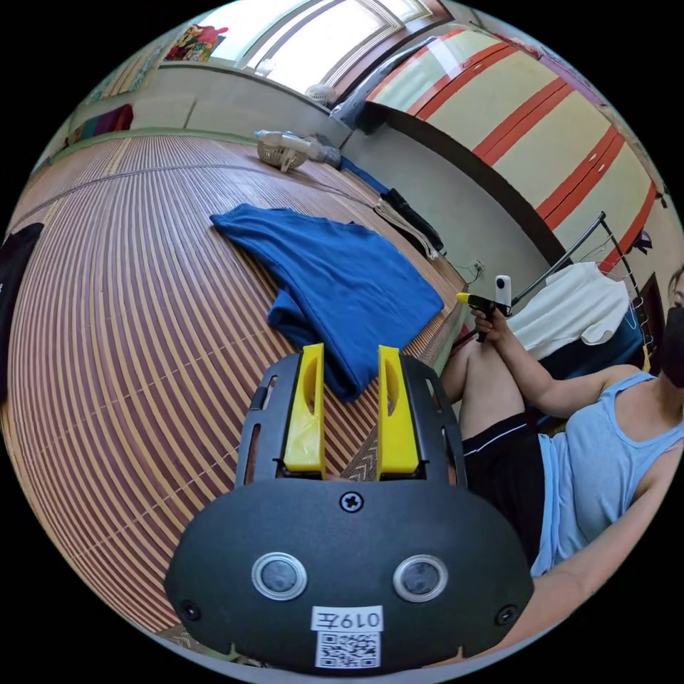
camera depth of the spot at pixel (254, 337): 10.9 inches
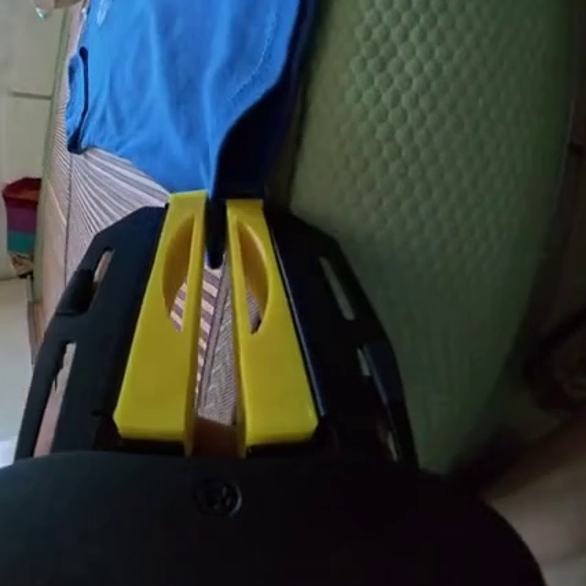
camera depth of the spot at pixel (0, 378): 63.0 inches
